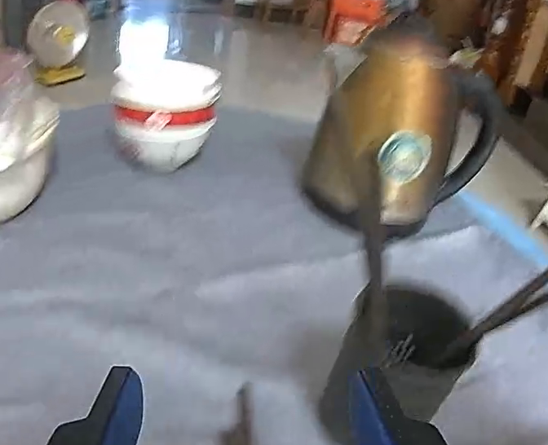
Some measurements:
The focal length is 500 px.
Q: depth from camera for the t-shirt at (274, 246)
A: This photo doesn't show any t-shirt.
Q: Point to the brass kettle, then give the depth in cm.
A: (398, 129), 47.6 cm
